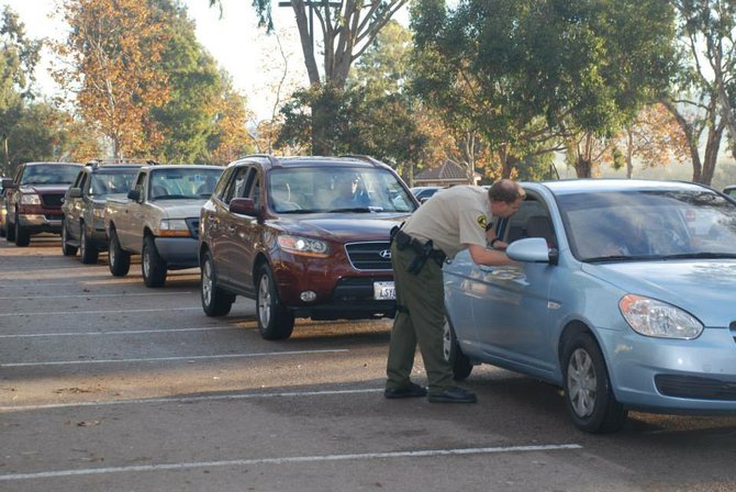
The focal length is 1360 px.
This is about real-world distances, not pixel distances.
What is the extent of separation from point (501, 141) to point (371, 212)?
35.5 meters

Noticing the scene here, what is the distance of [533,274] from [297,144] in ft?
141

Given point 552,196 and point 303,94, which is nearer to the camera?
point 552,196

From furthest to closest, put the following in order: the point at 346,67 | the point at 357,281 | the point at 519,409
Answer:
the point at 346,67
the point at 357,281
the point at 519,409

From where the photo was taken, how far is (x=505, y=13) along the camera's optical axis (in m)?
47.4

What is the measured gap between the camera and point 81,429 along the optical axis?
870cm

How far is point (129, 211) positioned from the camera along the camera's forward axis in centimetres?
2178

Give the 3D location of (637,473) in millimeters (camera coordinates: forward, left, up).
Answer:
(7188, -1426, -1205)

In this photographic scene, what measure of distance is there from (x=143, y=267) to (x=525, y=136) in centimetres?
3171

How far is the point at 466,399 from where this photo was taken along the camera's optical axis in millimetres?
9531

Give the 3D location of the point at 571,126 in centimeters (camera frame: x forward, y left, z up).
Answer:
(5059, -758, 444)

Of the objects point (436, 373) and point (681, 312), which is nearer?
point (681, 312)

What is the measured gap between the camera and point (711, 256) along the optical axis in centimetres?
882

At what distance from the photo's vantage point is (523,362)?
9258 mm

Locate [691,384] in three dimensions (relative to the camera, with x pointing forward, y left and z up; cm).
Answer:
(761, -181, -78)

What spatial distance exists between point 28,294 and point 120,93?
4819cm

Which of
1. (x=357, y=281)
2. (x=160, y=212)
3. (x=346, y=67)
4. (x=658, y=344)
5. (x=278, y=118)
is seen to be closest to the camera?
(x=658, y=344)

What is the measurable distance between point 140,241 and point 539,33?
28105 millimetres

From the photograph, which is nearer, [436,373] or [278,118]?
[436,373]

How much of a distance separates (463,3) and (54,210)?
2085 cm

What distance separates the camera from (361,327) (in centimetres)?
1498

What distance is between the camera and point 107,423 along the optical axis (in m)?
8.95

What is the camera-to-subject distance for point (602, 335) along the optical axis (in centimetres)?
806
